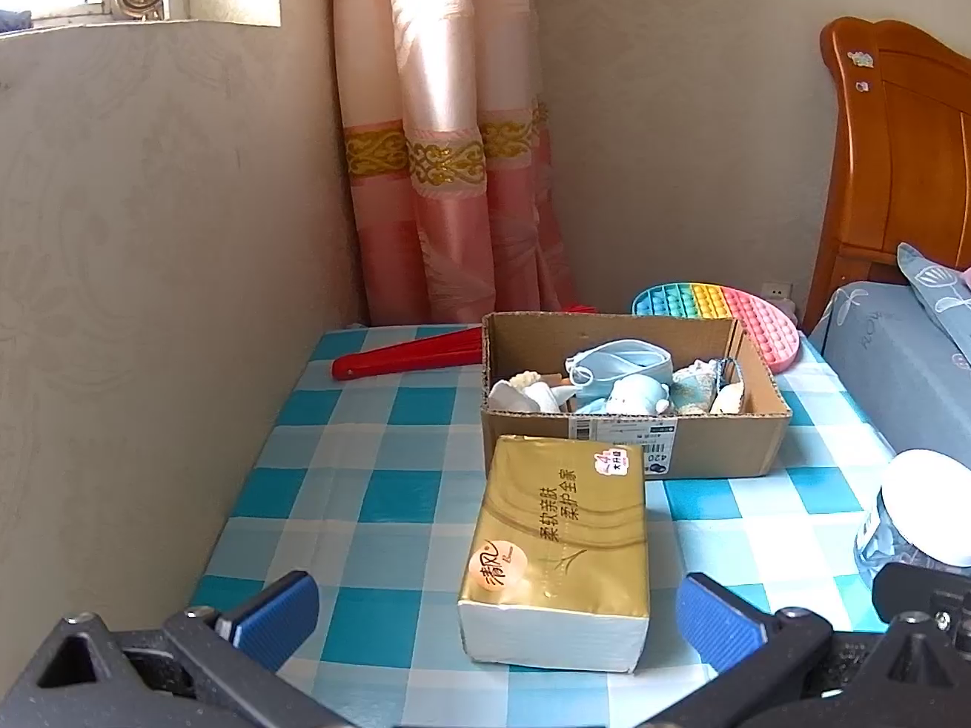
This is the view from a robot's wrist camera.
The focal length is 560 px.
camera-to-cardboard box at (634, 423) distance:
14.4 in
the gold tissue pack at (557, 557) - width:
3.6 in
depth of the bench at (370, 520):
15.3 in
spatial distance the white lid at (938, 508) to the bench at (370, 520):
15.4 in
